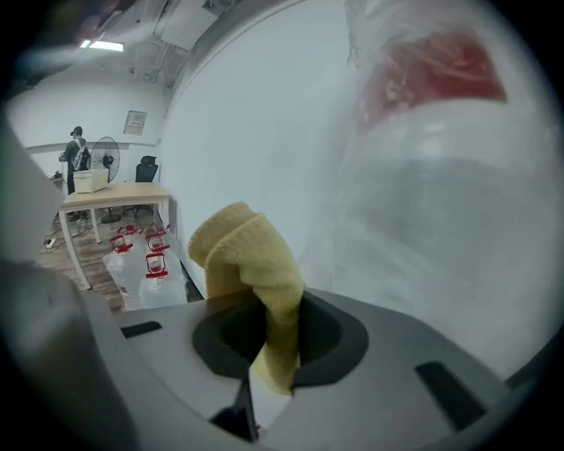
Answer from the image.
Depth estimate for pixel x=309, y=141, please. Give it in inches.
11.5 inches
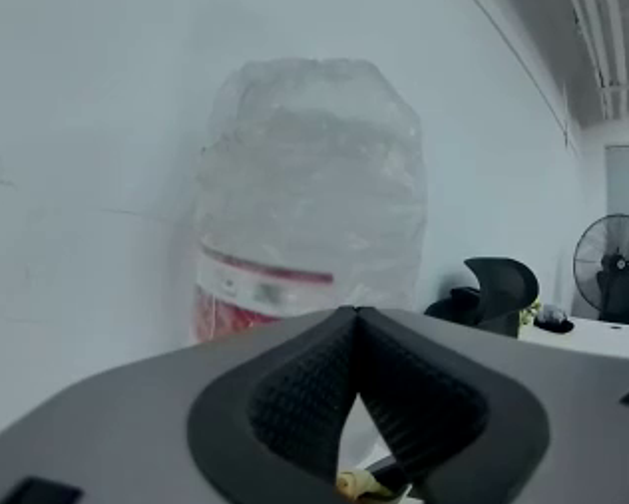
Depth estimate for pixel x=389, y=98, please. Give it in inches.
9.8 inches
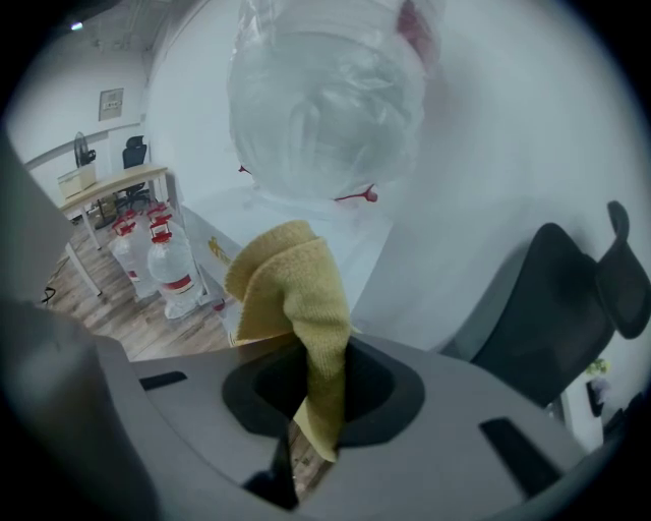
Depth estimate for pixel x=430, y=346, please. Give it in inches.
16.4 inches
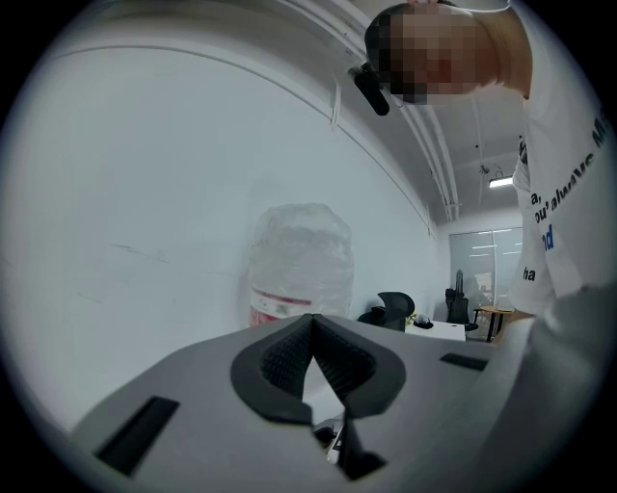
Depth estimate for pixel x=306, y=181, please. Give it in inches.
23.1 inches
